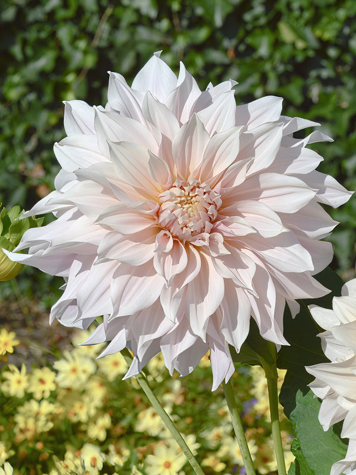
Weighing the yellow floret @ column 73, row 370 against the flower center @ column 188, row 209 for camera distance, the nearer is the flower center.
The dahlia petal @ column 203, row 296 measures 2.2cm across.
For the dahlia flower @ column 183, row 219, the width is 20.5cm.
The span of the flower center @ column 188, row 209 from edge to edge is 4.3cm.
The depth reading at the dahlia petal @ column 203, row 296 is 51.4cm.
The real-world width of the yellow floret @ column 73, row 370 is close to 4.0cm.
